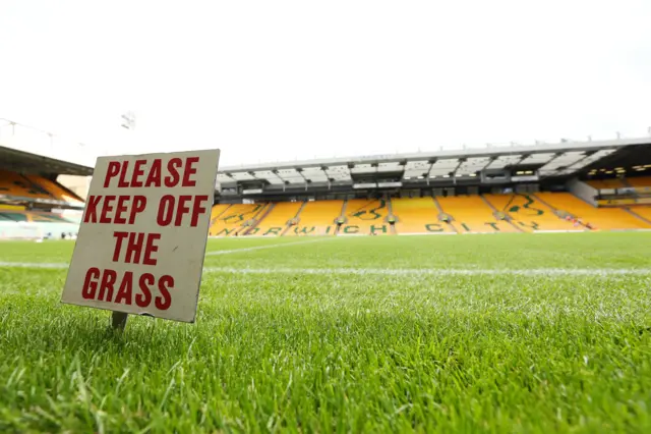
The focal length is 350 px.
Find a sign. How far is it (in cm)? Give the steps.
Pixel: (144, 235)
Edges: (112, 309), (179, 152)
Size in the image = sqrt((179 - 112)^2 + (309 - 152)^2) = 171 px
Physical size ≈ 38.0 cm
Depth = focal length * physical size / size in the image = 350 * 38.0 / 171 = 77.8 cm
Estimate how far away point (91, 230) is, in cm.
80.8
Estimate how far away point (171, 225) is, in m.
0.766
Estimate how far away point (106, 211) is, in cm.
81.1
